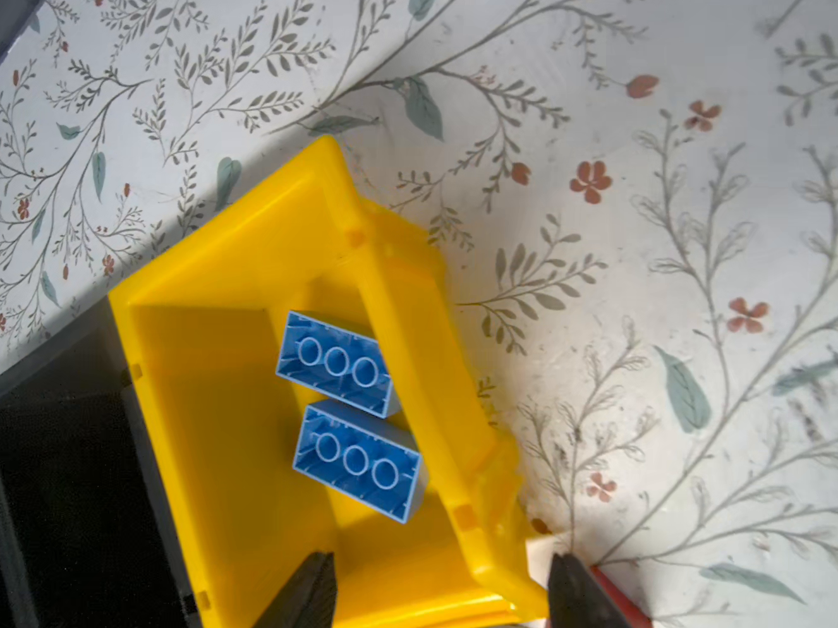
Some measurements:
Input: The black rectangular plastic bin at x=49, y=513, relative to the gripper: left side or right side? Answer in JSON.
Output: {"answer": "left"}
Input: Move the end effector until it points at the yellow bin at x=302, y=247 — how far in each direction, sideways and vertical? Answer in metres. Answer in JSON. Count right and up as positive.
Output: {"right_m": -0.065, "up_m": 0.037}
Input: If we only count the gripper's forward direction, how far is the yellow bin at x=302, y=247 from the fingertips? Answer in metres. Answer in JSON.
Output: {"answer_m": 0.121}
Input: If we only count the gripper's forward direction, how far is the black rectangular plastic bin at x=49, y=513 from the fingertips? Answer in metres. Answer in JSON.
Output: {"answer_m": 0.100}
